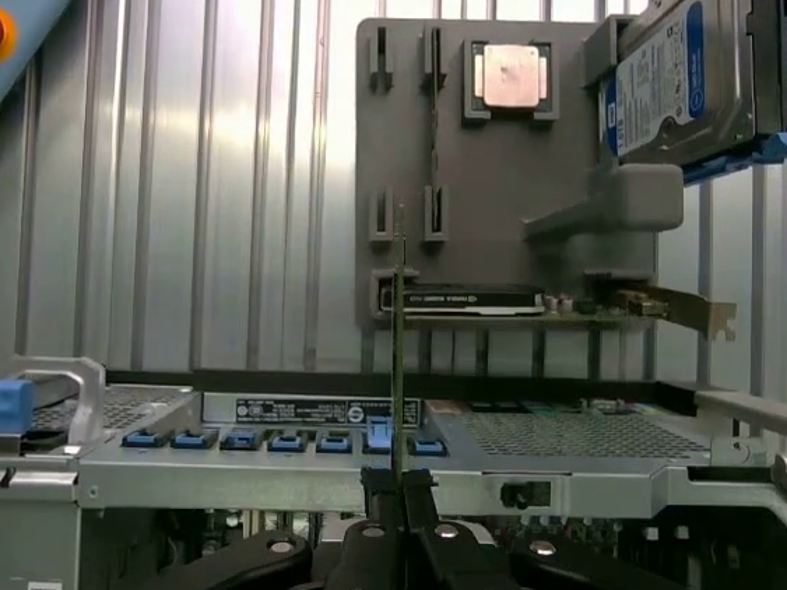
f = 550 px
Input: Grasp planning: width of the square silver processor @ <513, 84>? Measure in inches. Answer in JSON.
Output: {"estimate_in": 1.8}
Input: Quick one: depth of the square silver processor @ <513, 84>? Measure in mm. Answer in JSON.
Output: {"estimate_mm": 370}
